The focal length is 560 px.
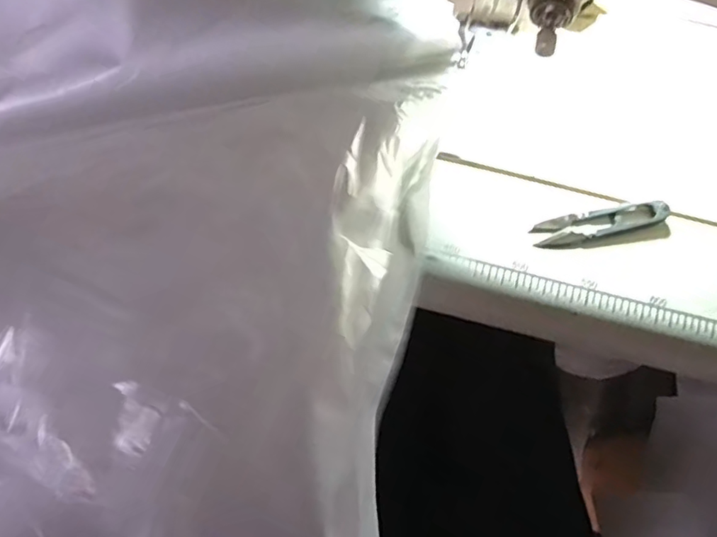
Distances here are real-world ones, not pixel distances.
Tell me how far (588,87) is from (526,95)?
0.06m

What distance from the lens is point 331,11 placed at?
420 millimetres

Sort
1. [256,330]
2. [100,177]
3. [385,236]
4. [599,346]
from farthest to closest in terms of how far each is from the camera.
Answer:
[599,346] → [385,236] → [100,177] → [256,330]

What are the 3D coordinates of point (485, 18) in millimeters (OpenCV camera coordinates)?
(84, -164, 365)

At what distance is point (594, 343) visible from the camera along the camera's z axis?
23.50 inches

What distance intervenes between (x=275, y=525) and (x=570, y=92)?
0.47m

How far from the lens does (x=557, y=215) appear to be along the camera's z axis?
0.42 meters

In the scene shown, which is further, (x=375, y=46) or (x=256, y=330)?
(x=375, y=46)

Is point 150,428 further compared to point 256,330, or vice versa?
point 256,330

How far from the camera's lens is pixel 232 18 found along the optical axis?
1.274 feet

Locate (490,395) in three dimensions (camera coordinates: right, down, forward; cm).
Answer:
(15.0, 14.4, 63.3)

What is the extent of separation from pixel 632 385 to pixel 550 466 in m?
0.59

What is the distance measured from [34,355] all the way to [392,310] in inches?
8.66

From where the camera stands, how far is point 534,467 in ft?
1.92

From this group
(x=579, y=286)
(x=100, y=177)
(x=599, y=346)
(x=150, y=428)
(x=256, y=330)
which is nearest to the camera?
(x=150, y=428)

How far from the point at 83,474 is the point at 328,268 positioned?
0.477ft

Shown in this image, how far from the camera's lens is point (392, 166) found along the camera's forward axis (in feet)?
1.13

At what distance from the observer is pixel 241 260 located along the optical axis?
11.20 inches

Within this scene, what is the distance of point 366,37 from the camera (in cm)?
42.2

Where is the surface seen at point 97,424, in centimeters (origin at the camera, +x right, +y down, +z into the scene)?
(-11.5, 6.9, 24.9)

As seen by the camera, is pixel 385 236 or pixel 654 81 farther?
pixel 654 81

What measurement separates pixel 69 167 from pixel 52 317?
0.340 feet

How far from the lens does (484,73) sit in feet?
1.79
